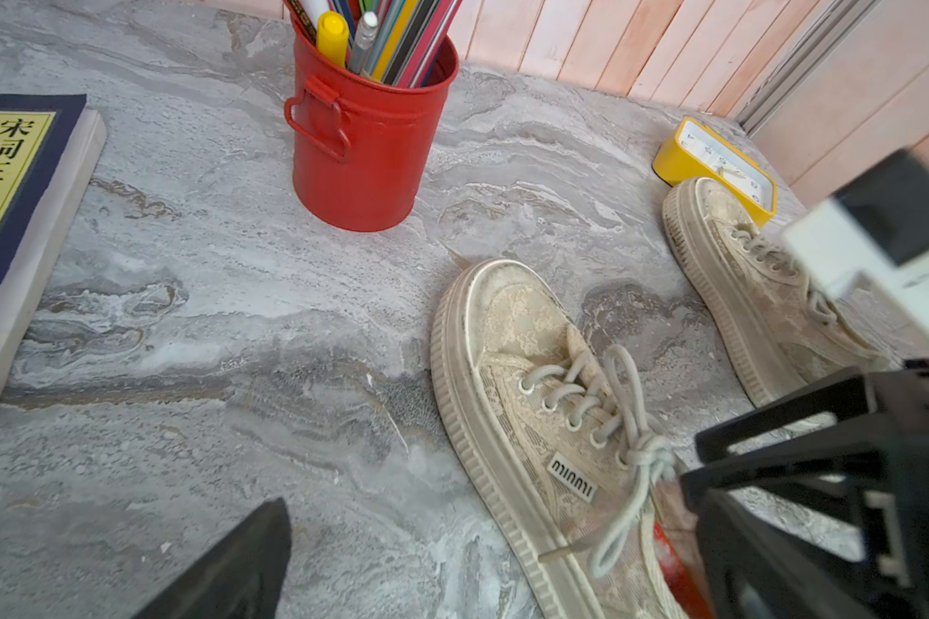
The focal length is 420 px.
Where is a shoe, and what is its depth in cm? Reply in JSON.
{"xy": [562, 452], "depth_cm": 21.2}
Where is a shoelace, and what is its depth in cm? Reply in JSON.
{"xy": [646, 458], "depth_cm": 18.3}
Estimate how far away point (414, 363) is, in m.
0.268
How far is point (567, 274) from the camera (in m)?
0.360
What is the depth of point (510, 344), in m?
0.247
